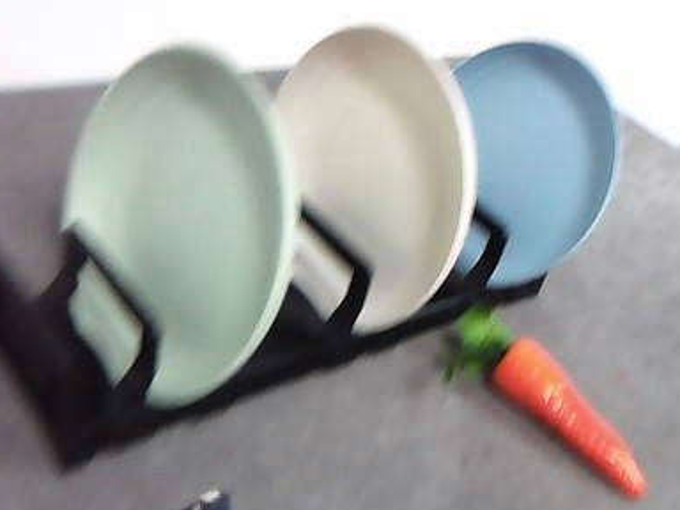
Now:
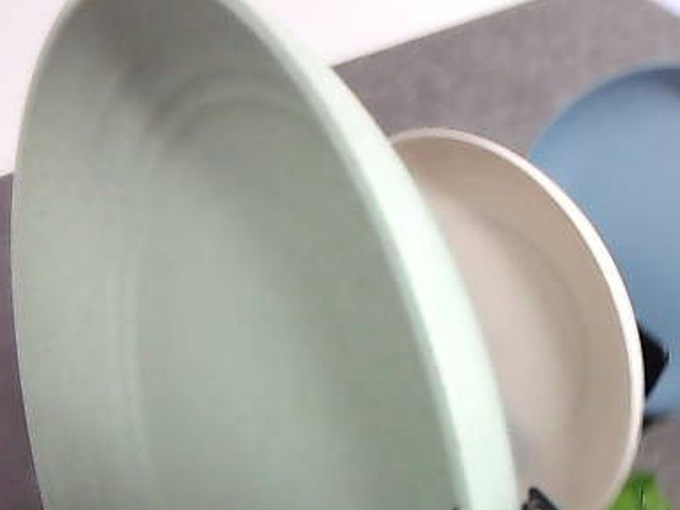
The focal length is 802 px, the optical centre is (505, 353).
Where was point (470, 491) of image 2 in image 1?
moved
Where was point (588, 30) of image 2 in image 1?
hidden
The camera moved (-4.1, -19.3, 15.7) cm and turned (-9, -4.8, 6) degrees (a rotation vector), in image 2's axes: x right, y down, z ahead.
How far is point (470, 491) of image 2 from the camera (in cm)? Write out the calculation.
Match in image 1: it moved, so can't triangulate
Estimated depth ≈ 9.8 cm
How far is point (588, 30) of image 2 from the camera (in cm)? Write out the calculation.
Match in image 1: hidden, so can't triangulate
Estimated depth ≈ 81.9 cm
